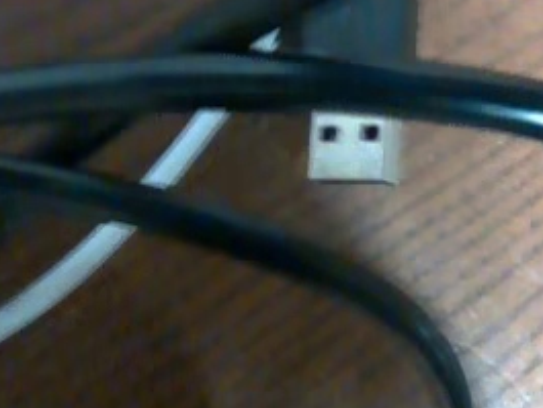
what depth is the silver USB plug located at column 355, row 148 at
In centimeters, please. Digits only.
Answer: 9.8
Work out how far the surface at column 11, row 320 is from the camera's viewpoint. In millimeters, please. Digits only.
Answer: 92
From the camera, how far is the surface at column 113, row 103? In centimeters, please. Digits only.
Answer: 7.9
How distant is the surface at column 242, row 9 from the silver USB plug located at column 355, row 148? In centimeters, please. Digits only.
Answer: 2.5
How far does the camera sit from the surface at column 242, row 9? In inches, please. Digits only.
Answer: 3.5
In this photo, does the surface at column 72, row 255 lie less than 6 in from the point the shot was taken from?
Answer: yes
